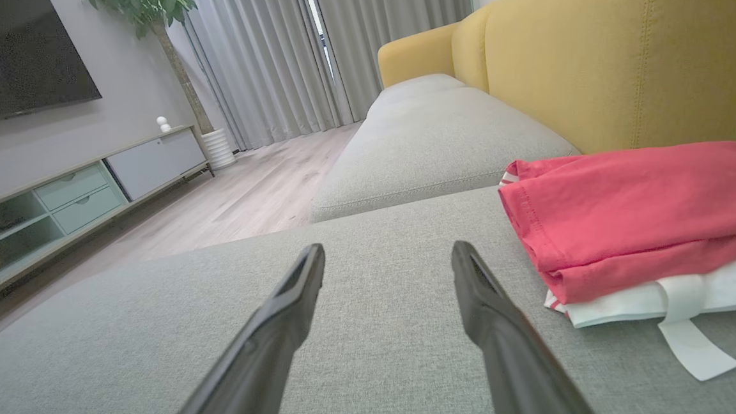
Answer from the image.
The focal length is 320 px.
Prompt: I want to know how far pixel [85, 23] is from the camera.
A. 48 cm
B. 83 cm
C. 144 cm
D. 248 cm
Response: D.

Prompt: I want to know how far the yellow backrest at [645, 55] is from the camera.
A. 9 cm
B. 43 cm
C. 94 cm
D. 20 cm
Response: B.

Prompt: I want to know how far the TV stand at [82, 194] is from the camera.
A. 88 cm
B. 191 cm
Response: B.

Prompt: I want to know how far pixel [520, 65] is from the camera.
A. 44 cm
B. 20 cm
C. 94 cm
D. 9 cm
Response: C.

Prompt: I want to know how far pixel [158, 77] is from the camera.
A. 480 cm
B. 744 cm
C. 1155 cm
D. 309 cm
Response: D.

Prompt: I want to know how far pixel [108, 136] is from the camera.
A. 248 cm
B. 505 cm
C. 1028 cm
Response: A.

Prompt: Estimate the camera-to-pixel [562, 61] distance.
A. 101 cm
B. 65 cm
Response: B.

